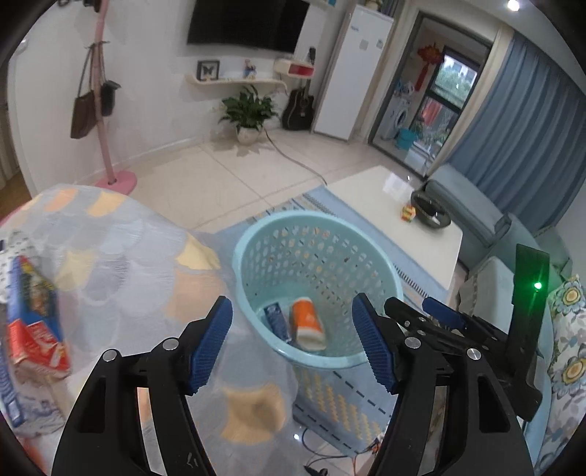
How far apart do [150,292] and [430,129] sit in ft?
14.519

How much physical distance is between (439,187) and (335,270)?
140.4 centimetres

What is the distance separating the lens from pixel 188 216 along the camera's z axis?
1.172 metres

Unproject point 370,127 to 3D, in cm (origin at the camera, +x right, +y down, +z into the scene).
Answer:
(99.3, -146.8, 249.5)

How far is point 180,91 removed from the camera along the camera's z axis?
1242 mm

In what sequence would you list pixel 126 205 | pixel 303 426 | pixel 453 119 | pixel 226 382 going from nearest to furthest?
pixel 226 382
pixel 126 205
pixel 303 426
pixel 453 119

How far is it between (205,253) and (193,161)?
63.32 inches

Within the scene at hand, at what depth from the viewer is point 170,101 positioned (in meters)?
1.243

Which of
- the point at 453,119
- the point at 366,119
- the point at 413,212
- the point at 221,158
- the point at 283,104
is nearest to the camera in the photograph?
the point at 413,212

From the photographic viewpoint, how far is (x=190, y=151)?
160.2 centimetres

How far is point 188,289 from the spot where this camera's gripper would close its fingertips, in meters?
0.093

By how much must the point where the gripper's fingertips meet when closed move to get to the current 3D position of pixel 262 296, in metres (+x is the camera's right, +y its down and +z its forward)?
(-0.069, 0.086, 0.368)

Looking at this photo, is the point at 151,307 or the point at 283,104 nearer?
the point at 151,307

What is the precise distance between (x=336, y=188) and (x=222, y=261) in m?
0.815

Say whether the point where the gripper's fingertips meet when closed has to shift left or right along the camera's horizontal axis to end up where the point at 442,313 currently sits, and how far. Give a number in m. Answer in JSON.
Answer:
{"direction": "right", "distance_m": 0.161}

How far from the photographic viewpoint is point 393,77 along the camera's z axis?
6.460 ft

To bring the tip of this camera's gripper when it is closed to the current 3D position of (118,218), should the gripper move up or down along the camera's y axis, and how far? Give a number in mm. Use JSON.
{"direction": "up", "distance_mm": 61}

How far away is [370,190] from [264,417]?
1058 millimetres

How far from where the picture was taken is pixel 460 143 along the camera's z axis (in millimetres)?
1760

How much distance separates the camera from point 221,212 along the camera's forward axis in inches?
49.32

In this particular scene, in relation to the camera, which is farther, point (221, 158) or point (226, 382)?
point (221, 158)

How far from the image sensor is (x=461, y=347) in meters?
0.107

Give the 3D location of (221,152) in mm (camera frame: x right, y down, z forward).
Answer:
(-586, -738, 1684)

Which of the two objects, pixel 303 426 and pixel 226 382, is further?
pixel 303 426

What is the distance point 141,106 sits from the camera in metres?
1.094

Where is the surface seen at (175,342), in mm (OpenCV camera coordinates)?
(-46, 39, 73)

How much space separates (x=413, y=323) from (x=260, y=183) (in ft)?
4.874
